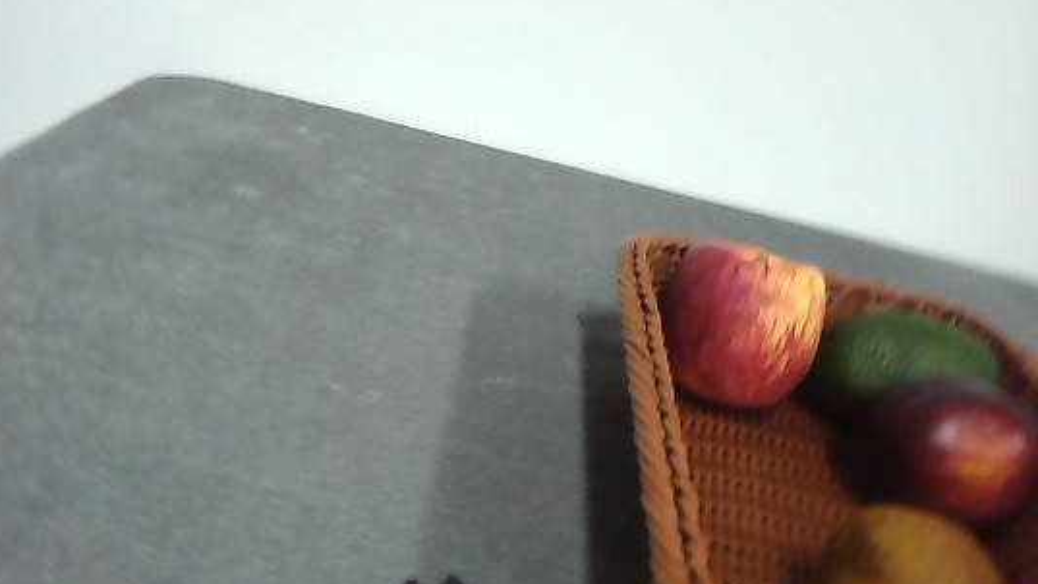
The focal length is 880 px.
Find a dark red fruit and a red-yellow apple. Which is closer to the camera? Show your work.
Dark red fruit: at (957, 447), depth ≈ 33.1 cm
Red-yellow apple: at (743, 321), depth ≈ 37.2 cm
Depths: 33.1 < 37.2
Closer: dark red fruit
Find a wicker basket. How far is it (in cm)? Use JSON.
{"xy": [673, 509], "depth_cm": 25.2}
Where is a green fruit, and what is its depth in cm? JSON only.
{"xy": [903, 349], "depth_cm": 38.8}
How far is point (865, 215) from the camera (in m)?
0.715
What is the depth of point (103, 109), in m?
0.603
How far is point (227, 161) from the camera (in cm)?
56.7
